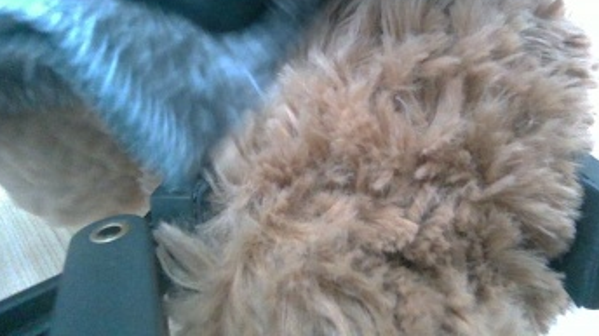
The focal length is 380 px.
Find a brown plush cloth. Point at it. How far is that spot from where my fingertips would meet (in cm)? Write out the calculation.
Where the fingertips would meet: at (377, 148), depth ≈ 11.2 cm
Brown plush cloth: at (397, 199), depth ≈ 6.4 cm
Ahead = object depth - fingertip depth = 6.4 - 11.2 = -4.8 cm
Right of the fingertips ≈ 0.0 cm
Down from the fingertips ≈ 0.6 cm
Straight-line distance = √(ahead² + right² + down²) = √((-4.8)² + 0.0² + 0.6²) = 4.8 cm
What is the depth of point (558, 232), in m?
0.069
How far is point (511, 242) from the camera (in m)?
0.067
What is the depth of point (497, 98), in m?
0.068
